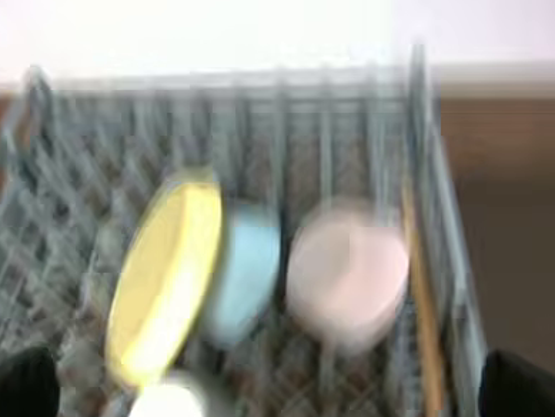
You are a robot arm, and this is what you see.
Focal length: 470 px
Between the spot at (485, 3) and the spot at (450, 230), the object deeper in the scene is the spot at (485, 3).
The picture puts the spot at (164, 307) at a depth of 323 millimetres.
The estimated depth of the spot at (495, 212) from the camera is 480 millimetres.
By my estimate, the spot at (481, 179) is 501 millimetres from the camera.
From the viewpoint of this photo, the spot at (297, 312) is 439 millimetres away.
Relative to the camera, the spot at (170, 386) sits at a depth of 328 millimetres.
